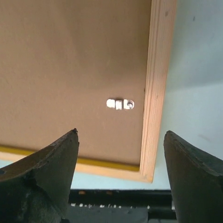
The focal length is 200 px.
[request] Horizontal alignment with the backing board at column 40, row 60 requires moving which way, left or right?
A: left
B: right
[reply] A
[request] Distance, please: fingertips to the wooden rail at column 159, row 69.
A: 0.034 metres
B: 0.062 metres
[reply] B
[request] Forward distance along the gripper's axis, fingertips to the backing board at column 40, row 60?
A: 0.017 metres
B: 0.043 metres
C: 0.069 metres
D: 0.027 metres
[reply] C
